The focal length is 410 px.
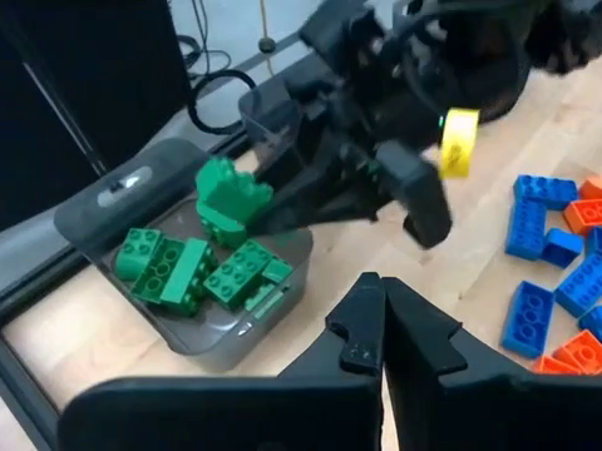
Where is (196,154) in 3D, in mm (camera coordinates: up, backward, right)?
(70, -417, -103)

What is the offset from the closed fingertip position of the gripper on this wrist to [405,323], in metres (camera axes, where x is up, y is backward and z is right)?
(0.002, 0.033, -0.001)

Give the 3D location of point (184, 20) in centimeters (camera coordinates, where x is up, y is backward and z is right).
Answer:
(108.7, -222.1, -60.8)

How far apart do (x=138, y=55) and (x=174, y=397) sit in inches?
64.24

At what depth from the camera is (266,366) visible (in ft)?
1.17

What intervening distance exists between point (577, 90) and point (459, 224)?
0.33 metres

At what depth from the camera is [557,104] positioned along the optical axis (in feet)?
1.77

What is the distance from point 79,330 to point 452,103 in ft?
1.21

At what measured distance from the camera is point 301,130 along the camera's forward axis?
27.8 centimetres

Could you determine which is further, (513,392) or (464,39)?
(464,39)

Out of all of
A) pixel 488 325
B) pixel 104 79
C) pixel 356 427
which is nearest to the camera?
pixel 356 427

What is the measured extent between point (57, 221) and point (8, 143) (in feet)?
3.75

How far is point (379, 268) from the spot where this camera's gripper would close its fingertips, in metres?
0.30

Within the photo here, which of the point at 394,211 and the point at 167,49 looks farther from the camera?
the point at 167,49

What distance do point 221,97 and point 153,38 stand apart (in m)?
0.40

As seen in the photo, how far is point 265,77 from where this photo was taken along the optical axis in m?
1.93

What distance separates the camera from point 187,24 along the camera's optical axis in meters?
2.20

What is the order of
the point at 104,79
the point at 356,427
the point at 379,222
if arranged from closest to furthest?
the point at 356,427, the point at 379,222, the point at 104,79

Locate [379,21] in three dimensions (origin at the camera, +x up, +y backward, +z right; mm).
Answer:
(111, -219, 43)

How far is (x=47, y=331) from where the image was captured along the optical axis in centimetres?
38.7

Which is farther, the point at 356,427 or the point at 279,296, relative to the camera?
the point at 279,296

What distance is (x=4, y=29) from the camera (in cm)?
108.3

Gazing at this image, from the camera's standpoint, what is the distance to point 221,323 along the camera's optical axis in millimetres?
374

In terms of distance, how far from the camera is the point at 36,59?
3.831 ft

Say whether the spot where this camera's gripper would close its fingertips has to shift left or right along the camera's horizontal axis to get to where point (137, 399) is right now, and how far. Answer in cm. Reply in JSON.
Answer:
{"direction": "left", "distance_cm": 3.5}

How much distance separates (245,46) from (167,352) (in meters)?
2.02

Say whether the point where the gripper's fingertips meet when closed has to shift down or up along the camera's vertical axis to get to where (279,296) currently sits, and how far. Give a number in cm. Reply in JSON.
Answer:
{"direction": "down", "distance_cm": 3.7}
